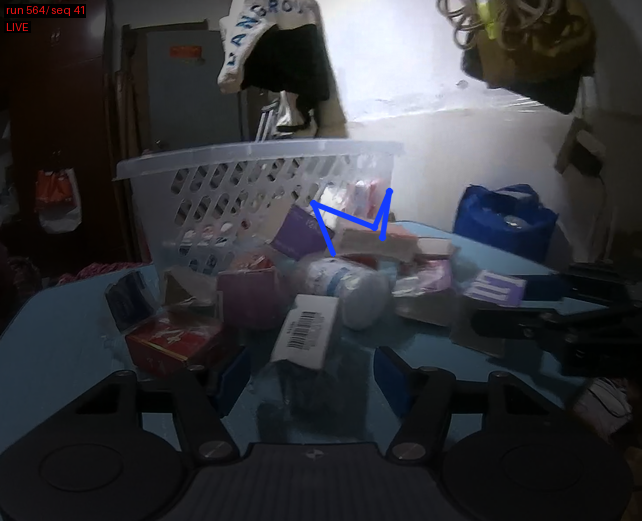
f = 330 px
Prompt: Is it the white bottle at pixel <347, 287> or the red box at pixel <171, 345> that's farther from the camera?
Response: The white bottle.

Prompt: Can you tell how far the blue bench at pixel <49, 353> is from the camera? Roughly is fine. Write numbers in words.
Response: Eighteen centimetres.

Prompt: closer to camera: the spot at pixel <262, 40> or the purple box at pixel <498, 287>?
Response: The purple box at pixel <498, 287>.

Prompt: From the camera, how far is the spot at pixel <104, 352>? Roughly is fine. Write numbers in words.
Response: Nineteen centimetres.

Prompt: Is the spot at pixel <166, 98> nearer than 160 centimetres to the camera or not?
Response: No.

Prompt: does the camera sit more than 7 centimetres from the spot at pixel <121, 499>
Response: No.

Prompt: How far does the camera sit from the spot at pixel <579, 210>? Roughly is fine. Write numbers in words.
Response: Fifty-four centimetres.

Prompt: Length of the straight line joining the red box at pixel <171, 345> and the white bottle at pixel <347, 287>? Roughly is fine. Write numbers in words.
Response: Eleven centimetres.

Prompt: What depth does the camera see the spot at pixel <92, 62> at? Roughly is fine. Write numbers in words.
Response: One hundred fifty-two centimetres.

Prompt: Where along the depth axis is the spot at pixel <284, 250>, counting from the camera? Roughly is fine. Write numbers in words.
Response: Twenty-four centimetres.

